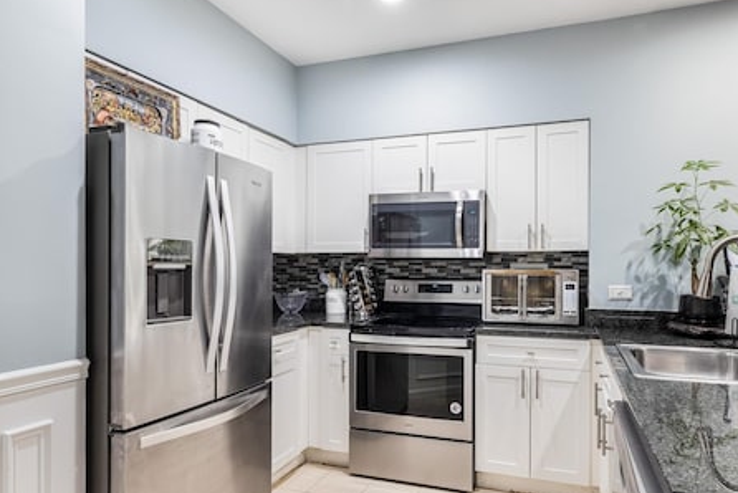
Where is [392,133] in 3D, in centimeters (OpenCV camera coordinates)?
(18, -77, 327)

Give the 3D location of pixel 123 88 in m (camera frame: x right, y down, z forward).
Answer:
(-1.09, -0.70, 2.31)

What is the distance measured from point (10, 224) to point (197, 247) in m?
0.55

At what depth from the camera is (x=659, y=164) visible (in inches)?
102

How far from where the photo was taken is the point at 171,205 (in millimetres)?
1803

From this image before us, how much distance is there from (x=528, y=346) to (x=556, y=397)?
312 mm

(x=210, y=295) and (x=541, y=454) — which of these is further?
(x=541, y=454)

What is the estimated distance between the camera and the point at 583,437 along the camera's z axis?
235cm

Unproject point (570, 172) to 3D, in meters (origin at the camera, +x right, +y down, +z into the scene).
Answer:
(1.23, -0.45, 2.77)

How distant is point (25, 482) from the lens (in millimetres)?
1481

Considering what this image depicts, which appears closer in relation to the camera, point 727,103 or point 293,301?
point 727,103

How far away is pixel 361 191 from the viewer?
131 inches

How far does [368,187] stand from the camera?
130 inches

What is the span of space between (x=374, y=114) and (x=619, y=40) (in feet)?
5.23

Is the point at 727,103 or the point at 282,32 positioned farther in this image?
the point at 282,32

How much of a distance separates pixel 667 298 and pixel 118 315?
269cm

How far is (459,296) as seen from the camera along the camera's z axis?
3.23 m

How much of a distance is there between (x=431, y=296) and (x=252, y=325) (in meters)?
1.48

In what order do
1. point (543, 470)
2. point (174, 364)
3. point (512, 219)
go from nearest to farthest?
point (174, 364), point (543, 470), point (512, 219)

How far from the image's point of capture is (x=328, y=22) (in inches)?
117

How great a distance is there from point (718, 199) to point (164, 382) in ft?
9.41

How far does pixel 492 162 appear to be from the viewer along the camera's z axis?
2943 mm

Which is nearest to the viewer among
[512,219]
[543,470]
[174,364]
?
[174,364]
